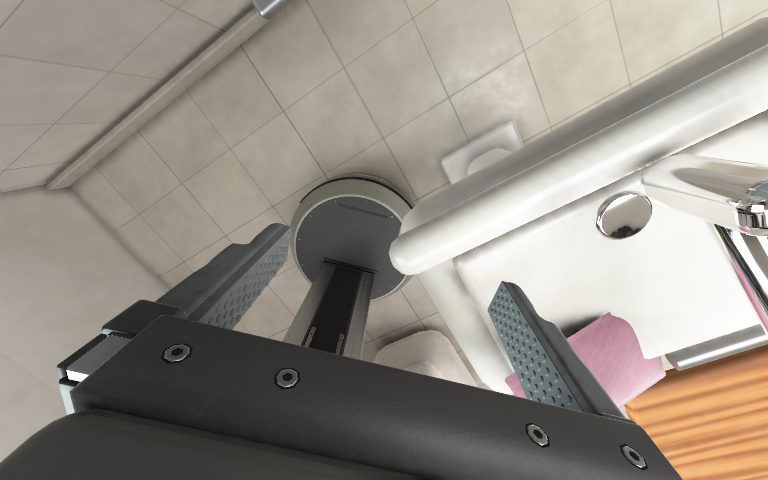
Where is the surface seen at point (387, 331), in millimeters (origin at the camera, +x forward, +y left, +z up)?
(1604, -19, -509)

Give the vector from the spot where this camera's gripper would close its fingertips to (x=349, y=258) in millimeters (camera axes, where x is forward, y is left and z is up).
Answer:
(996, 142, -58)

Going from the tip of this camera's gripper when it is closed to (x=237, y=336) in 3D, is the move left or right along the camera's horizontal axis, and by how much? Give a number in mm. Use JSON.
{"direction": "left", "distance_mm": 36}

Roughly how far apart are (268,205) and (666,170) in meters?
1.344

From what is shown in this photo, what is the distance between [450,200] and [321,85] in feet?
3.069

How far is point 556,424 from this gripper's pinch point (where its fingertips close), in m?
0.099

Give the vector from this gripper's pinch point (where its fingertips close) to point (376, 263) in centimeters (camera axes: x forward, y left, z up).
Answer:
(99.8, 3.5, -7.8)

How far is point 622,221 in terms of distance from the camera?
0.267 metres

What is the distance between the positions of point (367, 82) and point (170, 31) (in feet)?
2.085

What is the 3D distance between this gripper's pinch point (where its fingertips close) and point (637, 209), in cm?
25.4

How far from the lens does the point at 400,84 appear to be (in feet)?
3.681

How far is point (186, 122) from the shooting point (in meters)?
1.219

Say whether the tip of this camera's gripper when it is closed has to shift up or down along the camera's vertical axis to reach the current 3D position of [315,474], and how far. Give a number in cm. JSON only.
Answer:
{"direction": "down", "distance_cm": 1.8}

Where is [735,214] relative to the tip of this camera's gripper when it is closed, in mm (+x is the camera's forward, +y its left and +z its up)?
(75, -271, 36)

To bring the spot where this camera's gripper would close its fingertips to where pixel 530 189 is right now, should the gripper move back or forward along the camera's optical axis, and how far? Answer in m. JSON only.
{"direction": "forward", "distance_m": 0.180}

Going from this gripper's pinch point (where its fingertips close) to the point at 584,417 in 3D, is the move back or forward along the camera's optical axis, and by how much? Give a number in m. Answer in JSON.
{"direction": "back", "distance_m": 0.087}

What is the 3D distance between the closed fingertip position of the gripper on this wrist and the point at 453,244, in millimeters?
223

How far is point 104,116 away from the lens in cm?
108.1

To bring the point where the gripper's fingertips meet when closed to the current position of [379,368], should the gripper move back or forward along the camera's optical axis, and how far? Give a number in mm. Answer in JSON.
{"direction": "back", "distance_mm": 90}

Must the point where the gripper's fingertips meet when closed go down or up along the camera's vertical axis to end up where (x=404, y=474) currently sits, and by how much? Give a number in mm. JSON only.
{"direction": "down", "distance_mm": 22}
